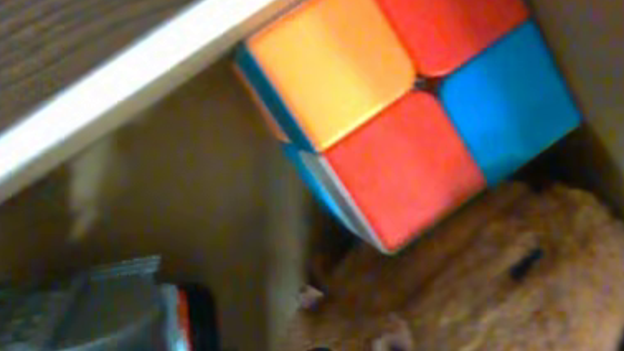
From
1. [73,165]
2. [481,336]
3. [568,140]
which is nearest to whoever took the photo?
[481,336]

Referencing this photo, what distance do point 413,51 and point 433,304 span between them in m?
0.046

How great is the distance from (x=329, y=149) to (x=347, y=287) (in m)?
0.033

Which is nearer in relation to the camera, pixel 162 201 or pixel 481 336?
pixel 481 336

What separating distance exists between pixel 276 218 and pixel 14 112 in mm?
76

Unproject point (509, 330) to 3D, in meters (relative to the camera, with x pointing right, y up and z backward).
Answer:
(0.035, -0.028, -0.097)

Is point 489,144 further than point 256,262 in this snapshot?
No

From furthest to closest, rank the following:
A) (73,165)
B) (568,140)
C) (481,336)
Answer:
(73,165) > (568,140) > (481,336)

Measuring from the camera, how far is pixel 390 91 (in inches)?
3.94

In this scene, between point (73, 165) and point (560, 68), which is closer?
point (560, 68)

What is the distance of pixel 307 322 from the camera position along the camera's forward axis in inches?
4.65

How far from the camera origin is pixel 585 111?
107 mm

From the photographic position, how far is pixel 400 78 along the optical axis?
100mm

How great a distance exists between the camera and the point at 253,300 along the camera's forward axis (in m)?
0.156

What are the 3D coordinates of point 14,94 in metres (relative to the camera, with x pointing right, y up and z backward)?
(-0.079, 0.021, -0.137)

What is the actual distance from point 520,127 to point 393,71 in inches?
1.11

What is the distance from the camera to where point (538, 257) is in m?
0.099

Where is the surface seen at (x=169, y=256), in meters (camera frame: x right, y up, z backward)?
(-0.041, -0.023, -0.150)

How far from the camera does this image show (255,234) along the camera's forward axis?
6.04 inches

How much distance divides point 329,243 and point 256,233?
2.1 centimetres

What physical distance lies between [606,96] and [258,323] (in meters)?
0.107

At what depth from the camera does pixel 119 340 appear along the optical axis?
0.274 feet

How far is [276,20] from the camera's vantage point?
9.4 cm
